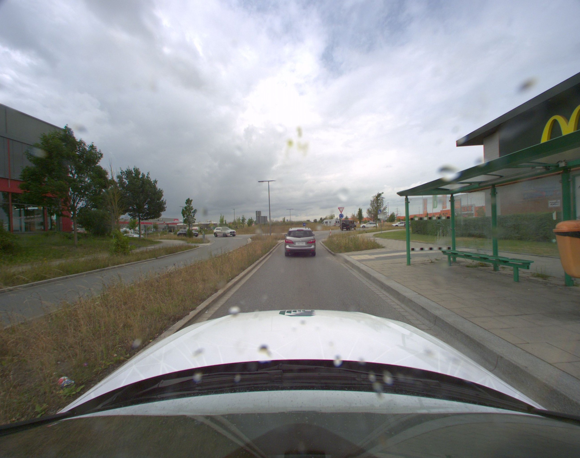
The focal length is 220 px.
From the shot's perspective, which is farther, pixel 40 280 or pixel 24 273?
pixel 24 273

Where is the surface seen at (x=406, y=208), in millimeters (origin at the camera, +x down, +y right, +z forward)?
(-629, 3725, 7193)

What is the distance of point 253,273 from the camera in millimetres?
7575

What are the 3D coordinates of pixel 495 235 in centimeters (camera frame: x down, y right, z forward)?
(19, 524, 565)

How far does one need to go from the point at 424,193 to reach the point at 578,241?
4.53 m

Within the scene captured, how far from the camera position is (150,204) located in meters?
24.3

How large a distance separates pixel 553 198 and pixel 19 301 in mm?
12389

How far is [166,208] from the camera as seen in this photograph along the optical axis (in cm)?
2645

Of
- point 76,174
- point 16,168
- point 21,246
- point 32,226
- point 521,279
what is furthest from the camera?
point 32,226

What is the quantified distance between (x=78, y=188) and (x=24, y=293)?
13.4 m

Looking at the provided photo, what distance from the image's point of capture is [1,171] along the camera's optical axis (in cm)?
1773

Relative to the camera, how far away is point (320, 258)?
36.1ft

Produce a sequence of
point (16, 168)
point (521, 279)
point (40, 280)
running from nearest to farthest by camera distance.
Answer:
point (521, 279), point (40, 280), point (16, 168)

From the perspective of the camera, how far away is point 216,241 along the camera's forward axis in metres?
27.4

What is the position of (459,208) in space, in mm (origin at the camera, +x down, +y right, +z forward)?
(-593, 5241, 6858)

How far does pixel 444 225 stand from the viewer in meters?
17.3

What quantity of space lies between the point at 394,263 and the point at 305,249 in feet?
15.9

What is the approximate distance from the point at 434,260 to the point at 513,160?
4.82 metres

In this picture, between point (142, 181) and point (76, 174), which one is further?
point (142, 181)

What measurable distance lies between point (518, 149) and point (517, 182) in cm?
259

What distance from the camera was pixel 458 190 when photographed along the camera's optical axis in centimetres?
672

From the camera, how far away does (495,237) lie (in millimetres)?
5649

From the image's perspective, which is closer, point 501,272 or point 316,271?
point 501,272
